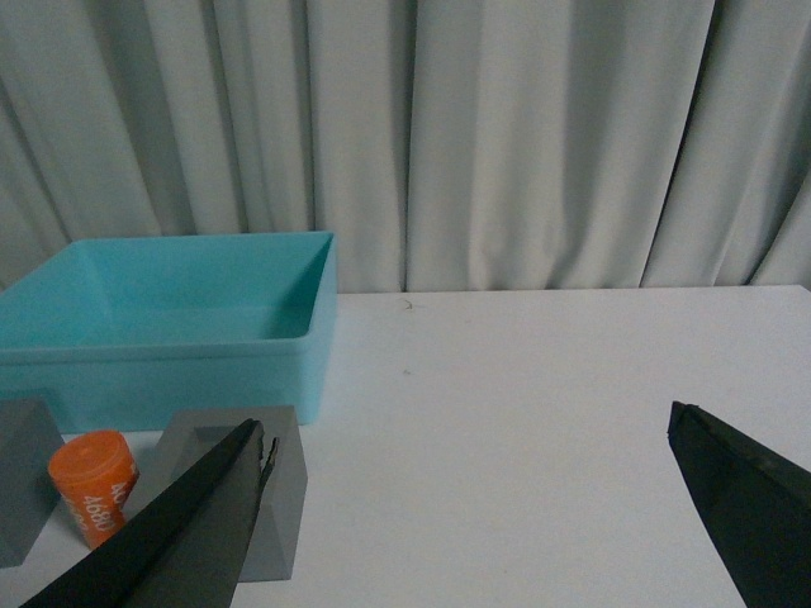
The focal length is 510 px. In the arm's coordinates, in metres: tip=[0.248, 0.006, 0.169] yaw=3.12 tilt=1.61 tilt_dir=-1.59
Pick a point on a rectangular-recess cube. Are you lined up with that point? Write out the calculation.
Rectangular-recess cube: pixel (273, 508)
Going straight down, the gripper lands: below the picture
Offset right in the picture ≈ -0.093 m
Offset up in the picture ≈ 0.137 m
Picture right, in the arm's axes = (cos(yaw), sin(yaw)) = (cos(3.12), sin(3.12)) = (-1.000, 0.022)
Picture up, in the arm's axes = (-sin(yaw), cos(yaw)) = (-0.022, -1.000)
Move = offset right × picture right + offset up × picture up = -0.093 × (-1.000, 0.022) + 0.137 × (-0.022, -1.000) = (0.090, -0.139) m
New position = tip + move = (0.248, 0.006) + (0.090, -0.139) = (0.338, -0.133) m
Length of the move = √(0.090² + (-0.139)²) = 0.166 m
Lined up (within 0.02 m)? 0.166 ≥ 0.02, so no
